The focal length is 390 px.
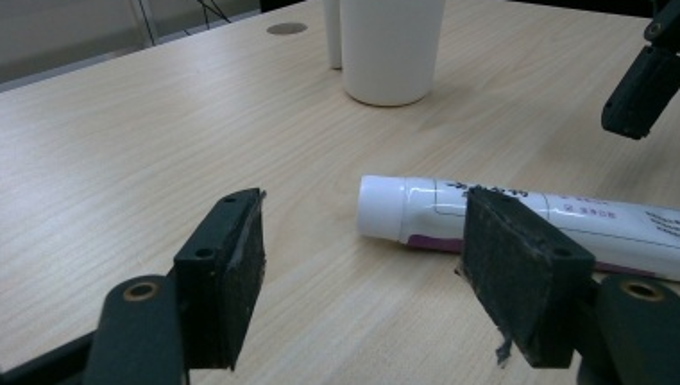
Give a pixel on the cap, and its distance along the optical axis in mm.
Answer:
(383, 208), 161 mm

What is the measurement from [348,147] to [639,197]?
160 millimetres

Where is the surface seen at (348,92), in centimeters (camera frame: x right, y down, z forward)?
(0.6, -7.7, 29.9)

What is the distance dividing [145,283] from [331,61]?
30.7 cm

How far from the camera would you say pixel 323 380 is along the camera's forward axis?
0.135 metres

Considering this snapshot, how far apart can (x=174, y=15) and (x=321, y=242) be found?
165.6 centimetres

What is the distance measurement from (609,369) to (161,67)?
0.414 m

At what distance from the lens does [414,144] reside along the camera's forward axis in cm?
25.0

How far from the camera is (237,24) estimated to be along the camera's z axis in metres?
0.485

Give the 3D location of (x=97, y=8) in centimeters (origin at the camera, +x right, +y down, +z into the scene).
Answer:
(-85.2, -64.8, 133.1)

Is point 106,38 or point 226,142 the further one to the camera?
point 106,38

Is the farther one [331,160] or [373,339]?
[331,160]

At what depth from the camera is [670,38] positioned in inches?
6.94

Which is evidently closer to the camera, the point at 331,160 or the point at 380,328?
the point at 380,328

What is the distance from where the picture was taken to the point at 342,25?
0.272m

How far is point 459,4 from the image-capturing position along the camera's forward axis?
0.497m

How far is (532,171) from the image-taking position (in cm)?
22.3

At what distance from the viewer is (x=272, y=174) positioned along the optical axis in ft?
0.752
